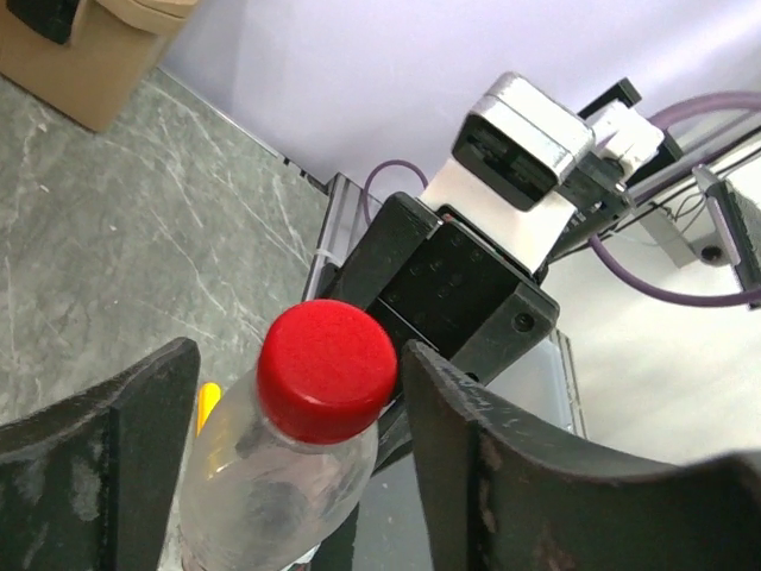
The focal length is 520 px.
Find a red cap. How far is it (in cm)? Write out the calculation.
Location: (329, 359)
Opposite edges: (292, 437), (356, 308)
Size in pixels = sqrt((356 - 292)^2 + (437 - 308)^2) = 144 px
Real size: about 3.3 cm
Distance = focal length * real size / size in pixels = 520 * 3.3 / 144 = 11.9 cm
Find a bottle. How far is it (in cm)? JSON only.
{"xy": [284, 451], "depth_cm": 12.8}
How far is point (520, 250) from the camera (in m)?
0.219
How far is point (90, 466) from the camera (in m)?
0.081
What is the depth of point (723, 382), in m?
1.225
